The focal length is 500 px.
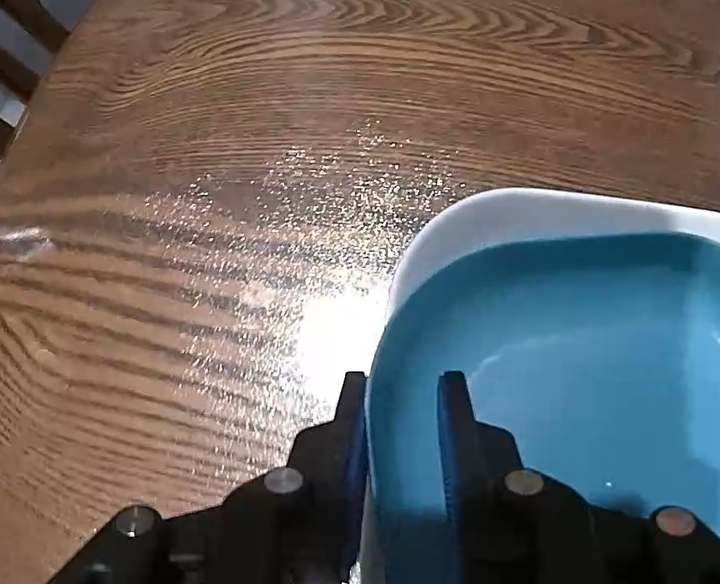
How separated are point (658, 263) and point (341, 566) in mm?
116

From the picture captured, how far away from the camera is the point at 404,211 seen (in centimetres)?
17.3

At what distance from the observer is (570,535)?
62 mm

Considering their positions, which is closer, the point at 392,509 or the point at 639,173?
the point at 392,509

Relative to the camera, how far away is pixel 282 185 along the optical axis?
0.598 feet

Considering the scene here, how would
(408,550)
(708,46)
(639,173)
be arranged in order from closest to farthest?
(408,550) < (639,173) < (708,46)

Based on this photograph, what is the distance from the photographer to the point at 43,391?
0.537ft

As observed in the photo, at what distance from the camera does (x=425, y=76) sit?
0.639ft

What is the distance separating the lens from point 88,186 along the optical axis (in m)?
0.194

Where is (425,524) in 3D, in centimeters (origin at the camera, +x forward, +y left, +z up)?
(10.8, -1.5, -5.6)

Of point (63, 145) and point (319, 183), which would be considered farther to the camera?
point (63, 145)

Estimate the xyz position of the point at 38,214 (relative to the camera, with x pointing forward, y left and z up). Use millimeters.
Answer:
(193, 152, 33)

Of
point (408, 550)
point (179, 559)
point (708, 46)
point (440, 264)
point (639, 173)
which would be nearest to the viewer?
point (179, 559)

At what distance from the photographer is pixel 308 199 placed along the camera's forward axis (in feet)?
0.588

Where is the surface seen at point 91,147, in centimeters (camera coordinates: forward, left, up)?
(20.2, 13.0, 6.6)

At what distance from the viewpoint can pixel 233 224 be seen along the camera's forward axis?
179mm

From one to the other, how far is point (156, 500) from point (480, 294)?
125 mm

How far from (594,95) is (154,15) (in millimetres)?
239

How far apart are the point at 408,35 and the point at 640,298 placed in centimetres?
15.6

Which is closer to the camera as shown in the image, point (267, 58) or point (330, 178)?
point (330, 178)

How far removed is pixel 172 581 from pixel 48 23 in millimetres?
446

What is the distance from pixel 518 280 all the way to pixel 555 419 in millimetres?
41

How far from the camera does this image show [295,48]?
209 mm
